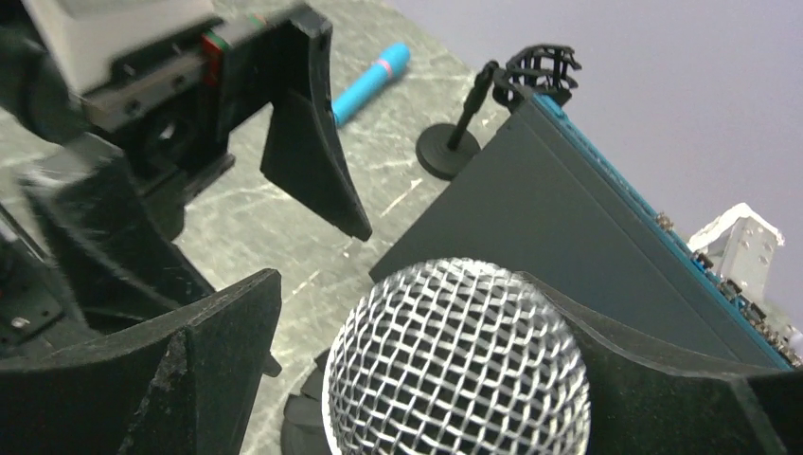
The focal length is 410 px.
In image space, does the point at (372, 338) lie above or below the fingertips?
The point at (372, 338) appears below the fingertips in the picture.
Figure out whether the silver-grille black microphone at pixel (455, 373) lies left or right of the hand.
For the silver-grille black microphone at pixel (455, 373), it's right.
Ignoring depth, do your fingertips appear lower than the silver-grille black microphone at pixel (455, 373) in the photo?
No.
